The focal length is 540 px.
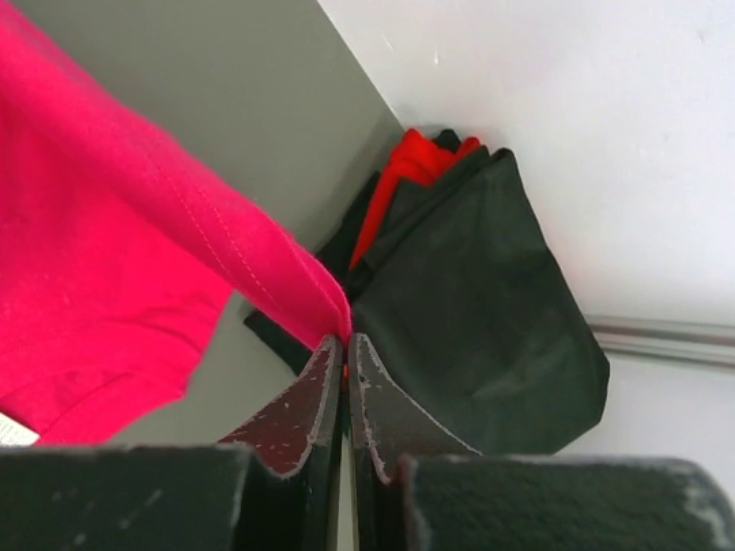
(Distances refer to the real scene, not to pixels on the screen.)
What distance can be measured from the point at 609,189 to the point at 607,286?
0.126 metres

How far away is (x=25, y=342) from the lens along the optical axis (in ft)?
0.877

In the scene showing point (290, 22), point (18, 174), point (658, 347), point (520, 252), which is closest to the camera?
point (18, 174)

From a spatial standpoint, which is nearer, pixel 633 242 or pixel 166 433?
pixel 166 433

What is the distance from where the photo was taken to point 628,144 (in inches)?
14.46

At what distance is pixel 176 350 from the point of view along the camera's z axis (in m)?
0.323

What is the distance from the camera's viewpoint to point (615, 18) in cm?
30.4

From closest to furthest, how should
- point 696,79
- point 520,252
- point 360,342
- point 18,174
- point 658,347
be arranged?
point 360,342, point 18,174, point 696,79, point 520,252, point 658,347

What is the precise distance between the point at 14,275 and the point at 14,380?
5.3 cm

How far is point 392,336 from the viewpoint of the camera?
1.051 feet

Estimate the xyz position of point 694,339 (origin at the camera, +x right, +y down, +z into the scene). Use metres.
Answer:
(0.292, 0.057, 0.476)

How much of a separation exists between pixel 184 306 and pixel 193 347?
26 mm

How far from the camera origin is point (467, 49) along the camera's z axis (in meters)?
0.368

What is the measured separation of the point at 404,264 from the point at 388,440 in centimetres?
26.0

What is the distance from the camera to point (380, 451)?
7.2cm

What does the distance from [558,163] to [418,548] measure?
0.418m

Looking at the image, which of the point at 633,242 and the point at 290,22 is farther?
the point at 633,242

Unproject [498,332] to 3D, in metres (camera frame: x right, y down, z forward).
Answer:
(0.093, 0.041, 0.380)

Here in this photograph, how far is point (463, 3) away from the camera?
342 millimetres

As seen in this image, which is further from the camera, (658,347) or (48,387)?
(658,347)

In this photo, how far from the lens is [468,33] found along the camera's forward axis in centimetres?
35.7

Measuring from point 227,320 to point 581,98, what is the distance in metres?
0.278

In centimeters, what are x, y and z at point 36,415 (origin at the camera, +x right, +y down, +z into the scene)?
(-17.2, 7.3, 27.1)
